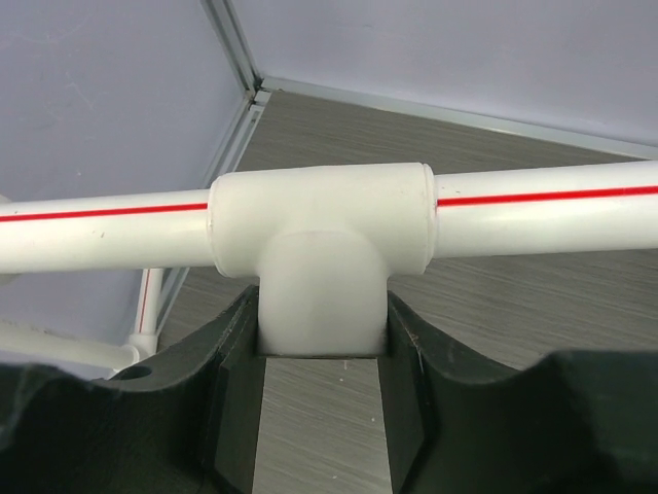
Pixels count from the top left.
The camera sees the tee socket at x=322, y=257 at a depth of 109 millimeters.
